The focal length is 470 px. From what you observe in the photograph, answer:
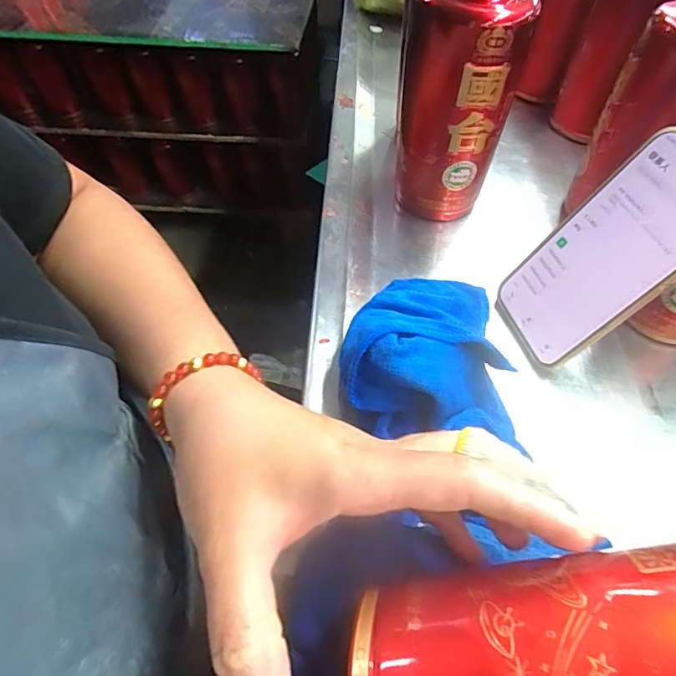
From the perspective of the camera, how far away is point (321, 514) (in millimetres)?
179

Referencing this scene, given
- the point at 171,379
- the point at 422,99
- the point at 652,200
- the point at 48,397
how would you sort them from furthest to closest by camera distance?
1. the point at 422,99
2. the point at 652,200
3. the point at 171,379
4. the point at 48,397

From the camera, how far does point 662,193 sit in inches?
9.54

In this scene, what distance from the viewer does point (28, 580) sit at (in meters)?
0.17

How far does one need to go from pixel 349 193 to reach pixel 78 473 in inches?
11.67

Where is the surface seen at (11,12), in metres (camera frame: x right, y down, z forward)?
(-0.721, -0.731, 1.053)

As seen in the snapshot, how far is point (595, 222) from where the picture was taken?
0.909ft

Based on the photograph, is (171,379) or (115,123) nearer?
(171,379)

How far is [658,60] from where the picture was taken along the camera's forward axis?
0.27 m

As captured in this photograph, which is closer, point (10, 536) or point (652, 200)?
point (10, 536)

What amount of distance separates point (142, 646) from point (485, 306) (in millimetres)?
260

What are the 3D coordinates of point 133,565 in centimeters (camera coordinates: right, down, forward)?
(-7.7, 8.6, 20.2)

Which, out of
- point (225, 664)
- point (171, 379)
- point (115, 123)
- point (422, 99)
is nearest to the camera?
point (225, 664)

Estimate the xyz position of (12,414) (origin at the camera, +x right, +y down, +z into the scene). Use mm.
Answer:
(-114, 25, 184)

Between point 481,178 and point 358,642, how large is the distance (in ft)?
1.05

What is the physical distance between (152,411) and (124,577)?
0.204 feet

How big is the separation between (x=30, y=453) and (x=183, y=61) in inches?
39.80

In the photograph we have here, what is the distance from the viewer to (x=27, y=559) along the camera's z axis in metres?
0.17

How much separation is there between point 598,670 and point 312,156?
1.08 meters

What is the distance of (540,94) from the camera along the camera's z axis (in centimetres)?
48.9

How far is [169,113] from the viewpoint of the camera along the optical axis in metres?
1.06

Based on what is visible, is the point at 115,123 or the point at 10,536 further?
the point at 115,123

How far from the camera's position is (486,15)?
25.1 cm
